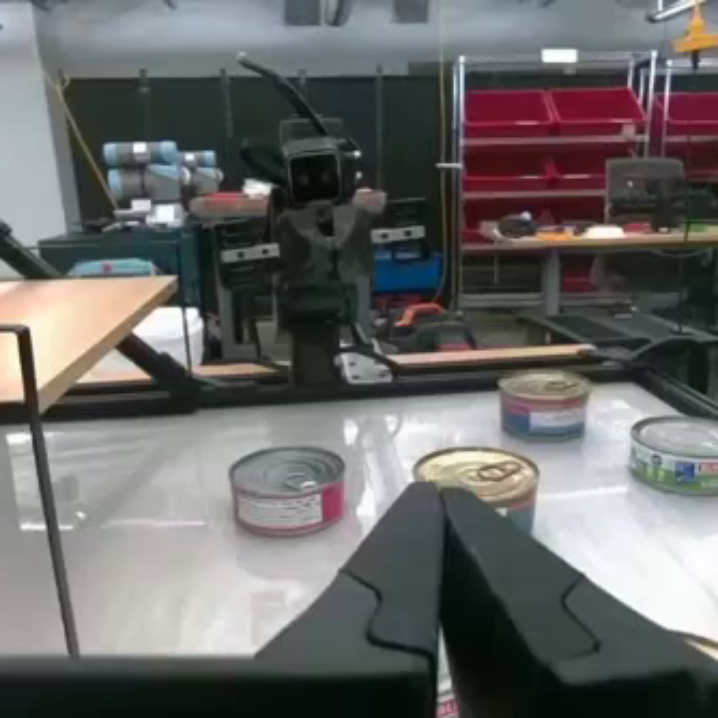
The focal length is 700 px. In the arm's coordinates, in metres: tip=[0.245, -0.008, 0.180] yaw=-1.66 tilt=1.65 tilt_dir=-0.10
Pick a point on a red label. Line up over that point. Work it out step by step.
Red label: pixel (286, 491)
Where the gripper would land: below the image
Offset right in the image ≈ -0.083 m
Offset up in the image ≈ 0.344 m
Image right, in the arm's axes = (cos(yaw), sin(yaw)) = (cos(-1.66), sin(-1.66)) = (-0.089, -0.996)
Image up, in the arm's axes = (-sin(yaw), cos(yaw)) = (0.996, -0.089)
Move = offset right × image right + offset up × image up = -0.083 × (-0.089, -0.996) + 0.344 × (0.996, -0.089) = (0.350, 0.052) m
Target = tip + move = (0.245, -0.008) + (0.350, 0.052) = (0.595, 0.044) m
Length of the move = √(0.350² + 0.052²) = 0.354 m
Lined up to begin with (within 0.02 m)? 0.354 ≥ 0.02, so no
